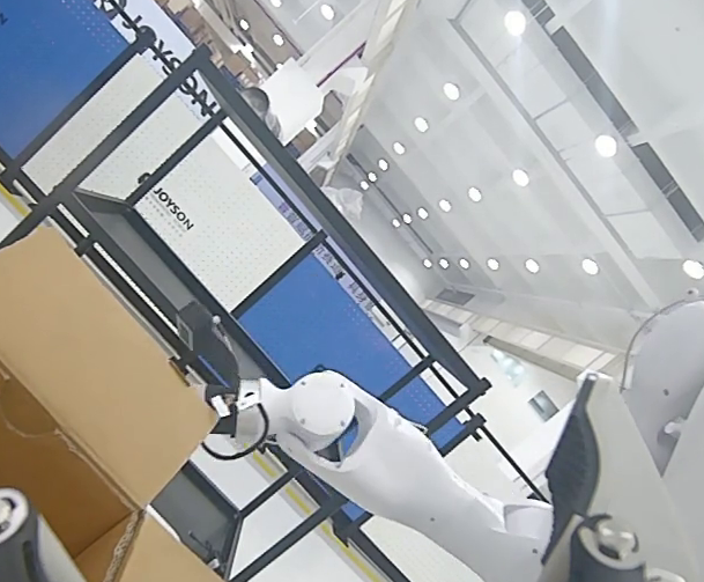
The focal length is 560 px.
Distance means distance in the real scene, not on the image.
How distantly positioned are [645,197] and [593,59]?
1502 millimetres

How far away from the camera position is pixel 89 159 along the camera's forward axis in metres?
0.96

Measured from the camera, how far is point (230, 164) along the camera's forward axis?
2983 millimetres

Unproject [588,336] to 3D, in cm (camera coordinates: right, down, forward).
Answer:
(294.2, 56.6, 703.5)

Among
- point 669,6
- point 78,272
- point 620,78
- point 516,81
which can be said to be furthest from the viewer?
point 516,81

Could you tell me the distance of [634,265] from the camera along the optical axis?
6.68 meters

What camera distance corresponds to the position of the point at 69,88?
9.524 ft

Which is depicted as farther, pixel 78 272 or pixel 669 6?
pixel 669 6

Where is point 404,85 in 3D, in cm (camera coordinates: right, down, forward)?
(61.2, -243.9, 697.6)

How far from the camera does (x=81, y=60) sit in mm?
2890

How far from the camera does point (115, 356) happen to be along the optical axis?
43.8cm

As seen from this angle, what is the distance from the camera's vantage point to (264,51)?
667.0 centimetres

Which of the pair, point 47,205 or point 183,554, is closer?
point 183,554

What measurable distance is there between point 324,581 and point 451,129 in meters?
5.70

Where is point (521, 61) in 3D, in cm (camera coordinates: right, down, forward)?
(178.2, -239.4, 622.1)

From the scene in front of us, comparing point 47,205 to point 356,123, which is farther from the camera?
point 356,123

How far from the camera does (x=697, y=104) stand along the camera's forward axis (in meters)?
5.18

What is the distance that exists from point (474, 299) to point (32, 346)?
691.9 cm

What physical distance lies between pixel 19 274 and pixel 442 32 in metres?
7.05

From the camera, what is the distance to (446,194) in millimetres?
7132

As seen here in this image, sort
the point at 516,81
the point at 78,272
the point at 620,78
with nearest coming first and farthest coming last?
the point at 78,272
the point at 620,78
the point at 516,81

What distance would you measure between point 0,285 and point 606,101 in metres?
6.44

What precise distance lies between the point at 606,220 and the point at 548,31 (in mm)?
2149
